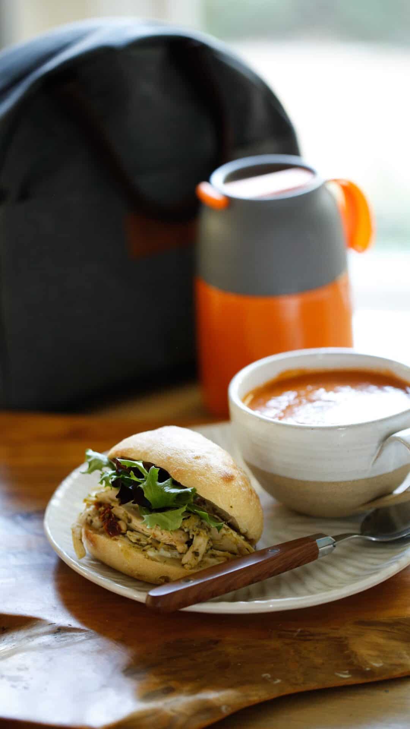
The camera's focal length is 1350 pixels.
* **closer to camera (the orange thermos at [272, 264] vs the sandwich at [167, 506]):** sandwich
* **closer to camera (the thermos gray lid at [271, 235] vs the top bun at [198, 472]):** top bun
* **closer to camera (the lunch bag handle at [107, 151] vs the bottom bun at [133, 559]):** bottom bun
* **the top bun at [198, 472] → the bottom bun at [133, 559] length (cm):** 6.0
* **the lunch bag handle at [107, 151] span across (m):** 0.131
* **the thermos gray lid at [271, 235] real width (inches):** 3.9
